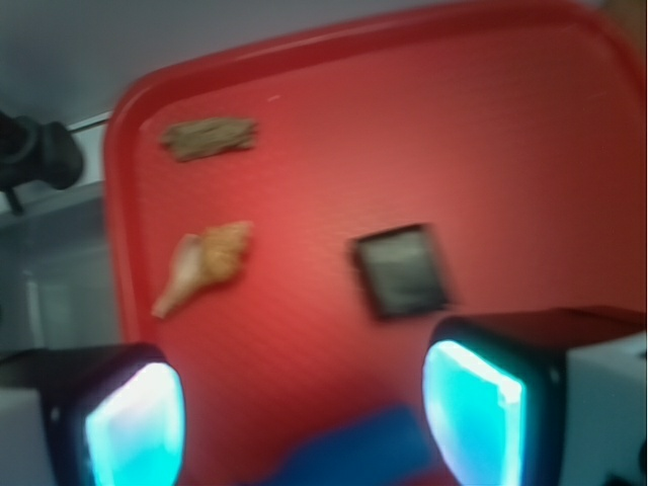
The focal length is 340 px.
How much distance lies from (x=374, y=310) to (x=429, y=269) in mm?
42

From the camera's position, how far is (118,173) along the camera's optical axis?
219 millimetres

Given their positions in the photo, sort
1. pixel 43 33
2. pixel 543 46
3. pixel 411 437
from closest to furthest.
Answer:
1. pixel 411 437
2. pixel 43 33
3. pixel 543 46

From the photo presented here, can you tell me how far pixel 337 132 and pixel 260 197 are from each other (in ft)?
0.223

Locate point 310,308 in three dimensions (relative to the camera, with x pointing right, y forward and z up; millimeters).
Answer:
(2, 204, -37)

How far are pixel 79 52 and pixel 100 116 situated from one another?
0.051m

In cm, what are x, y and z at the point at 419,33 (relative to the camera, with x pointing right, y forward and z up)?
(7.9, 22.6, 15.1)

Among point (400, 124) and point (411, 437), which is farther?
point (400, 124)

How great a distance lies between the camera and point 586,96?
21.3 centimetres

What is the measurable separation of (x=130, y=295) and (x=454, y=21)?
0.285m

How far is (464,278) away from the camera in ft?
0.652

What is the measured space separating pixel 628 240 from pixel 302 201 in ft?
0.691

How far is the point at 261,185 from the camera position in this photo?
0.221 metres

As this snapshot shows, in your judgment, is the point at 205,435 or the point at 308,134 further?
the point at 308,134

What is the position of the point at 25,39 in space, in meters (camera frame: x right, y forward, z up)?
(-0.176, 0.183, 0.130)

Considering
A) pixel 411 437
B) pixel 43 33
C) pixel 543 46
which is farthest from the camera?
pixel 543 46

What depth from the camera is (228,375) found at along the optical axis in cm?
20.1

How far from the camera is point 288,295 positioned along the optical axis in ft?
0.678

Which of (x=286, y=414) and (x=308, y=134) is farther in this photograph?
(x=308, y=134)

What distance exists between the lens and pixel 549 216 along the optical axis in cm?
20.1

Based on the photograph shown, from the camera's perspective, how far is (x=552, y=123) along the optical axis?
211mm

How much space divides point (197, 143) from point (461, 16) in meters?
0.204

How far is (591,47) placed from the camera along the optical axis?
0.220 m
